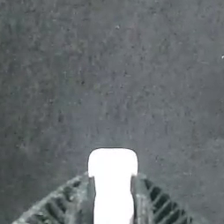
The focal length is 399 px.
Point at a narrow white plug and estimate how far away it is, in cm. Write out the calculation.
Location: (114, 207)
Edges: (93, 217), (133, 217)
Apparent size = 133 − 93 = 40 px
True size ≈ 1.2 cm
Depth = focal length × true size ÷ apparent size = 399 × 1.2 ÷ 40 = 12.0 cm
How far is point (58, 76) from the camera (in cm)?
19.2
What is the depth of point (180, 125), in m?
0.196
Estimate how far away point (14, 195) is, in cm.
20.9
